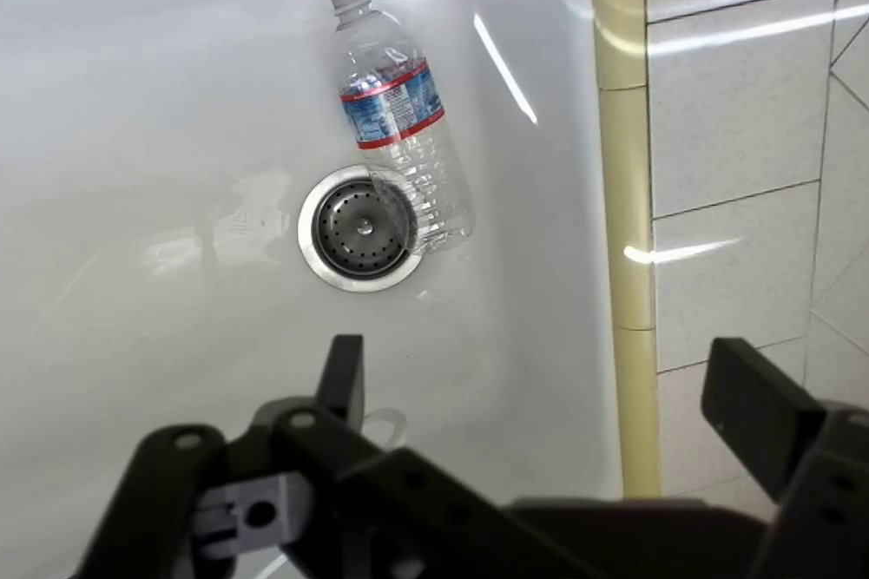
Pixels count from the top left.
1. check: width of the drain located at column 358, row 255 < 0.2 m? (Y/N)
Y
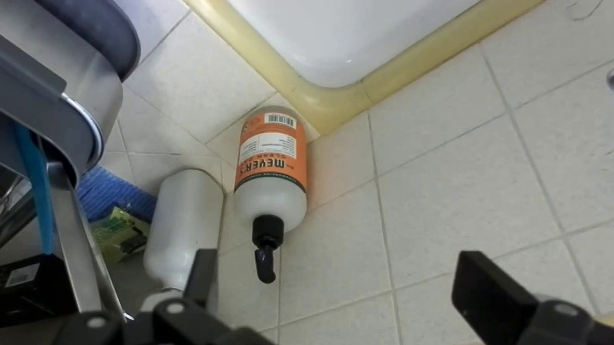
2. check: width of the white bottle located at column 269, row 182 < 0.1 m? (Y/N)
Y
